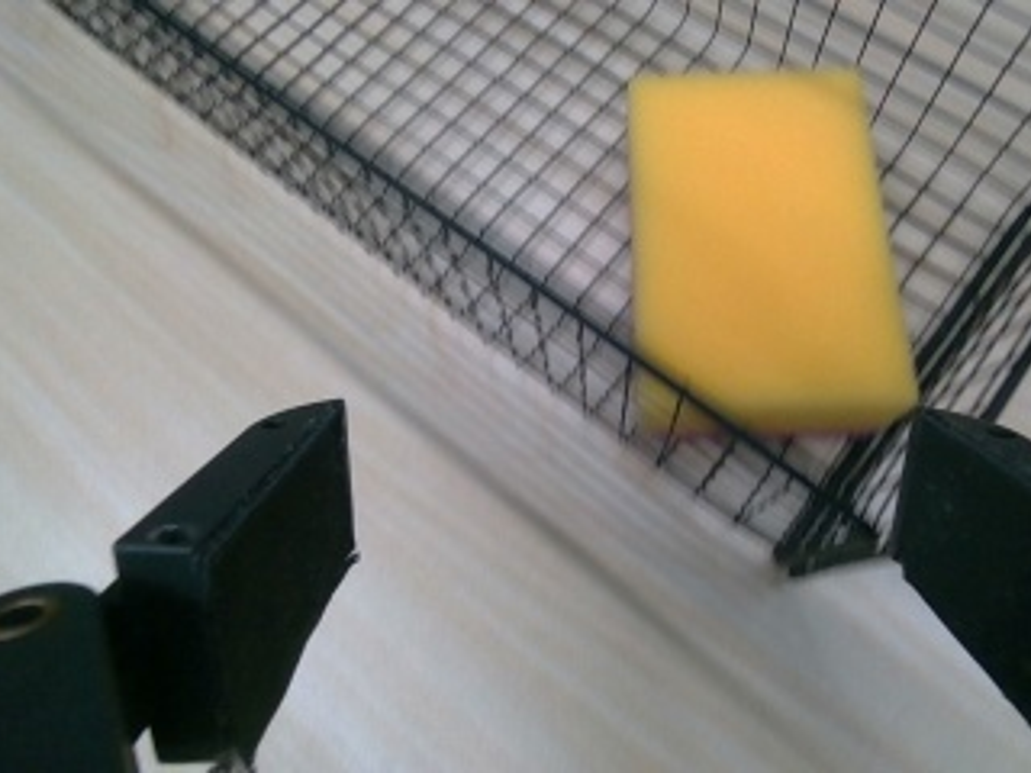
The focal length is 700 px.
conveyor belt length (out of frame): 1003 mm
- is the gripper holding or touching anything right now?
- No, the jaws are open with nothing gripped between them.
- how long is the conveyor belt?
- 1003 mm
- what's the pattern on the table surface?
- Pale wood grain
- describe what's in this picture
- A yellow sponge-like block sits in a black wire mesh basket on a light wood-look surface, with two black gripper jaws in the foreground.
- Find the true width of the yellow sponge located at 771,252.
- I'd say 0.069 m.
